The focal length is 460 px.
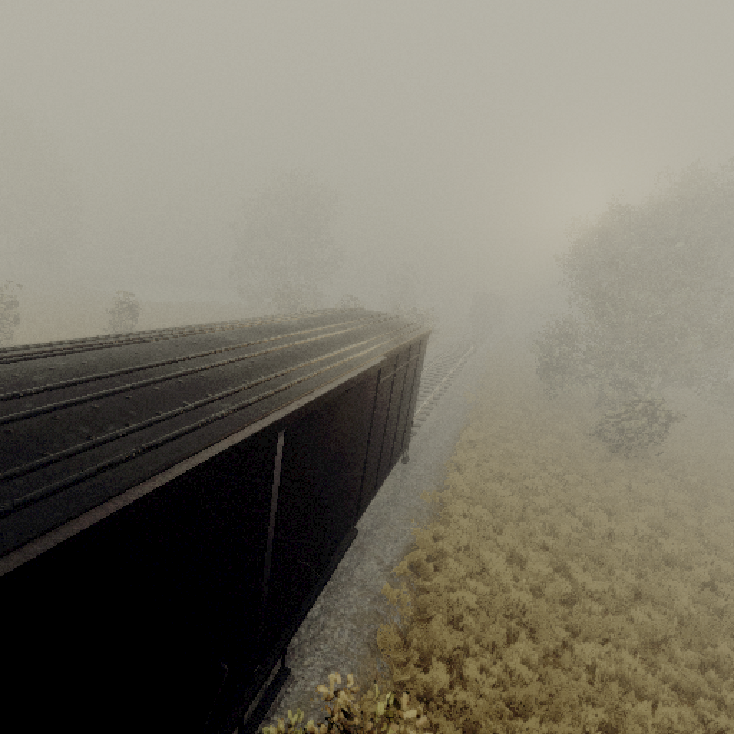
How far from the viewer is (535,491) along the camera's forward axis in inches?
617

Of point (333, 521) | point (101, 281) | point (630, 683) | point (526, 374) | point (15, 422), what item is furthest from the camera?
point (101, 281)

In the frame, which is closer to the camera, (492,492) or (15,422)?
(15,422)

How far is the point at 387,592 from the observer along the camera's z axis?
929 centimetres

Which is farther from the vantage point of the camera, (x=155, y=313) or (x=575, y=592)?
(x=155, y=313)

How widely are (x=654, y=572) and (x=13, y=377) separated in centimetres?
1448

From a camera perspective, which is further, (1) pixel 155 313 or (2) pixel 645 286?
(1) pixel 155 313

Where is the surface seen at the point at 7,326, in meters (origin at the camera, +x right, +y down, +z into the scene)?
(-17.07, -1.92, 21.09)

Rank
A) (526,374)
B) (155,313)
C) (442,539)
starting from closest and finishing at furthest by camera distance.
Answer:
(442,539)
(526,374)
(155,313)

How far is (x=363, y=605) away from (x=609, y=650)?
5.11 m

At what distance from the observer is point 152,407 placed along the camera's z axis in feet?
12.2

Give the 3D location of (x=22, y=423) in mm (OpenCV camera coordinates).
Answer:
(-2318, 384, 2957)

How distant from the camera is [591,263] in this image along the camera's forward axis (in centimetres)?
2581

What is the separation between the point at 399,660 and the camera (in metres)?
8.19

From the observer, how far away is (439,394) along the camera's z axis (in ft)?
83.4

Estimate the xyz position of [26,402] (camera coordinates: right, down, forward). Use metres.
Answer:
(-2.49, 0.26, 3.23)

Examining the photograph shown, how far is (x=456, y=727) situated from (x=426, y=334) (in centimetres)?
872

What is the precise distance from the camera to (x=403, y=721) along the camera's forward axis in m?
6.80

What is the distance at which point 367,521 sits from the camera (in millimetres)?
11717

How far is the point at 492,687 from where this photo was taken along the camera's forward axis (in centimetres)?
811

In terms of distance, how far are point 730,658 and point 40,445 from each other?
12688 mm
